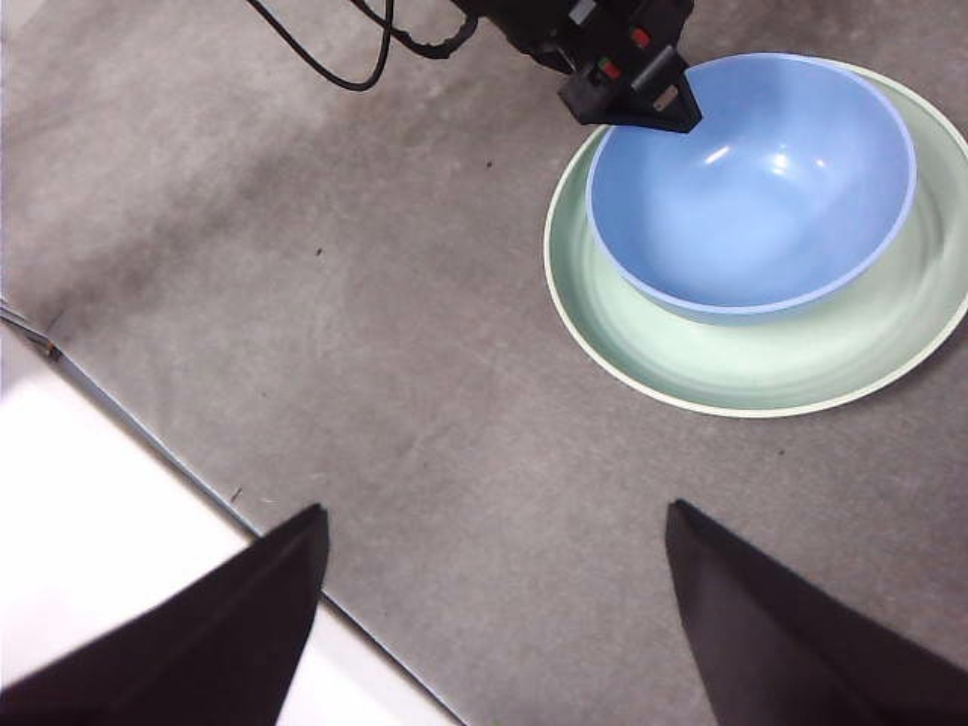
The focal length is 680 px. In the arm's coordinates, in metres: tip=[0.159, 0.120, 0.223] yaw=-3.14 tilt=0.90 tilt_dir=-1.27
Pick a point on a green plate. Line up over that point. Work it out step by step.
Green plate: at (828, 356)
Spot straight below the gripper: (655, 635)
Gap right in the picture ~ 0.091 m
Gap up in the picture ~ 0.118 m
Picture right, in the arm's axes = (cos(yaw), sin(yaw)) = (cos(-3.14), sin(-3.14)) = (-1.000, -0.002)
Picture up, in the arm's axes = (-sin(yaw), cos(yaw)) = (0.002, -1.000)
Move = gap right * picture right + gap up * picture up = 0.091 * (-1.000, -0.002) + 0.118 * (0.002, -1.000) = (-0.091, -0.118) m
Goal = tip + move = (0.159, 0.120) + (-0.091, -0.118) = (0.068, 0.002) m
Length of the move = sqrt((-0.091)**2 + (-0.118)**2) = 0.149 m
Lined up before moving (within 0.02 m)? 0.149 >= 0.02, so no
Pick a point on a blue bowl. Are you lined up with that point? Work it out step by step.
Blue bowl: at (737, 220)
Spot straight below the gripper: (655, 635)
Gap right in the picture ~ 0.063 m
Gap up in the picture ~ 0.201 m
Picture right, in the arm's axes = (cos(yaw), sin(yaw)) = (cos(-3.14), sin(-3.14)) = (-1.000, -0.002)
Picture up, in the arm's axes = (-sin(yaw), cos(yaw)) = (0.002, -1.000)
Move = gap right * picture right + gap up * picture up = 0.063 * (-1.000, -0.002) + 0.201 * (0.002, -1.000) = (-0.063, -0.201) m
Goal = tip + move = (0.159, 0.120) + (-0.063, -0.201) = (0.096, -0.081) m
Length of the move = sqrt((-0.063)**2 + (-0.201)**2) = 0.211 m
Lined up (within 0.02 m)? 0.211 >= 0.02, so no
